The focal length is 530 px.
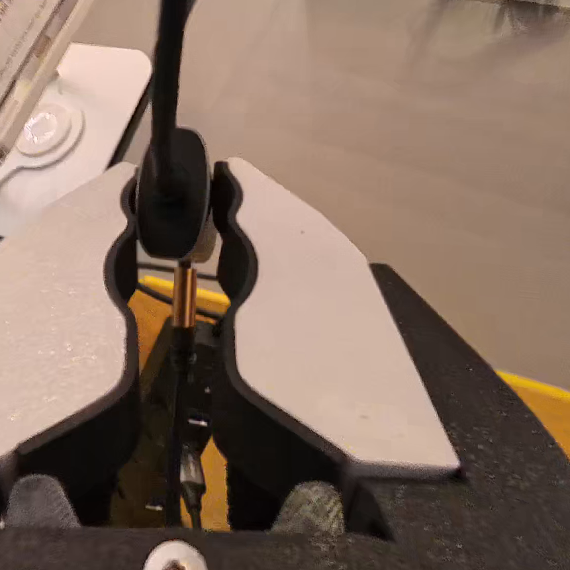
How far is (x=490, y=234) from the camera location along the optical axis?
1.356 feet

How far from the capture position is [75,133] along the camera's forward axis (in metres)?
0.467

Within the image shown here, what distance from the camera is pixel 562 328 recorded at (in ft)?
1.283

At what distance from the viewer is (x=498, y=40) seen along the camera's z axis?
46.1 cm

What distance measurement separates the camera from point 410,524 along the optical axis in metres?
0.066

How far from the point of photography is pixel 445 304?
0.401 meters

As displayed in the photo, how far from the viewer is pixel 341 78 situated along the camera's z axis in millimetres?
465

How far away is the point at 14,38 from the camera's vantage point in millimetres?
314

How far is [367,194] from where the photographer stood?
0.430 m
